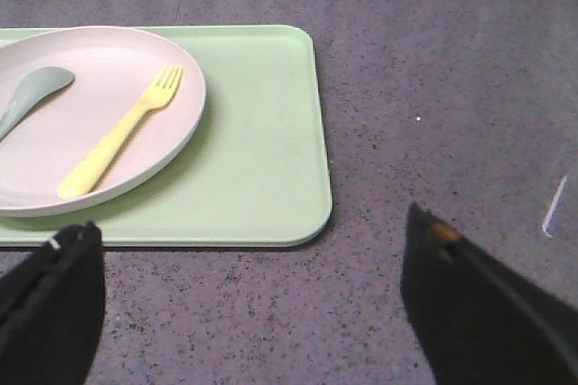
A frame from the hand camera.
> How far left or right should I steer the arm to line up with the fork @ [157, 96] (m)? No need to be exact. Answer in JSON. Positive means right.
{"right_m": -0.08}
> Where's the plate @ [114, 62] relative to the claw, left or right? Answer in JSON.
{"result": "left"}
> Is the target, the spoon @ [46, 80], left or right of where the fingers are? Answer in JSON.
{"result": "left"}
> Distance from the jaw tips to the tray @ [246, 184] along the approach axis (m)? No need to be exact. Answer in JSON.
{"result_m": 0.24}
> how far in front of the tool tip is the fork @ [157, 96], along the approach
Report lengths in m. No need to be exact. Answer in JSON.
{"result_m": 0.34}
